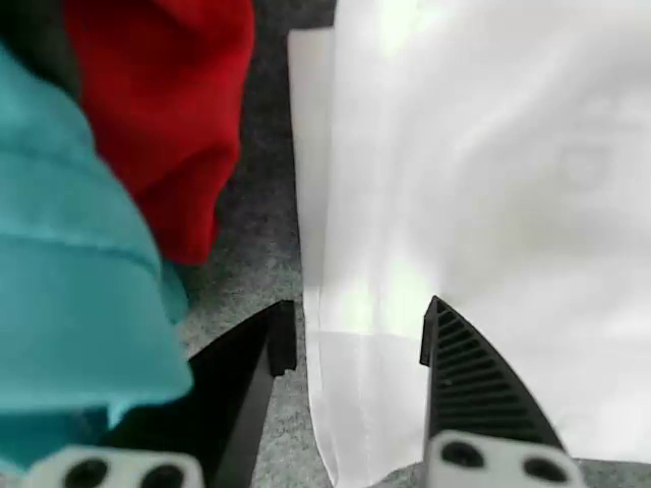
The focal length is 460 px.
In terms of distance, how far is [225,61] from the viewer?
10.4 centimetres

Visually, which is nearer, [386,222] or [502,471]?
[502,471]

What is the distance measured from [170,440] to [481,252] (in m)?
0.108

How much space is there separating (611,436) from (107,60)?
19.8 cm

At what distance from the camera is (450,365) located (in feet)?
0.339

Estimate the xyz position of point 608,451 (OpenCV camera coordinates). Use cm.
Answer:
(10.5, 7.5, 16.9)

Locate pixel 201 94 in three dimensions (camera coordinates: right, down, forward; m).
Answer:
(-0.028, -0.035, 0.105)

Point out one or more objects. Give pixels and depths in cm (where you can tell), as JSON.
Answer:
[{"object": "red shirt", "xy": [163, 112], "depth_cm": 10.4}, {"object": "teal shirt", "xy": [61, 264]}]

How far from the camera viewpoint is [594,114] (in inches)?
5.20

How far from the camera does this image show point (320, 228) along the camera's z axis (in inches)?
5.79

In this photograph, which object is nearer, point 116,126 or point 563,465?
point 563,465

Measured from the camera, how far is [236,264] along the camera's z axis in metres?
0.152

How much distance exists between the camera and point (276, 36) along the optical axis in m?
0.127

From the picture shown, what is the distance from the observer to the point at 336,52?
0.129 m

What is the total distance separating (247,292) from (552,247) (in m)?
0.100

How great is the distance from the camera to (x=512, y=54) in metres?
0.128

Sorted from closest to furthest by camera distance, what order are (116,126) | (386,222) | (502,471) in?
(502,471) → (116,126) → (386,222)
